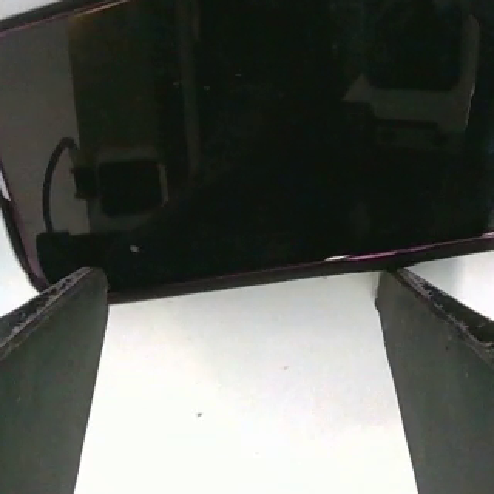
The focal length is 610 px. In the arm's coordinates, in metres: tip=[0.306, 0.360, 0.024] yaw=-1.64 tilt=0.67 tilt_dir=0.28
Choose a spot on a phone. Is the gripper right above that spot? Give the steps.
Phone: at (406, 79)
Spot straight below the gripper: (249, 276)
Gap right in the image ≈ 0.036 m
Gap up in the image ≈ 0.050 m
Image right, in the arm's axes = (cos(yaw), sin(yaw)) = (cos(-1.64), sin(-1.64)) = (-0.069, -0.998)
Image up, in the arm's axes = (-sin(yaw), cos(yaw)) = (0.998, -0.069)
Move = gap right * image right + gap up * image up = 0.036 * (-0.069, -0.998) + 0.050 * (0.998, -0.069) = (0.047, -0.039) m
New position = tip + move = (0.306, 0.360) + (0.047, -0.039) = (0.353, 0.321) m
Distance to move = sqrt(0.047^2 + (-0.039)^2) = 0.061 m
Lined up (within 0.02 m)? 0.061 >= 0.02, so no
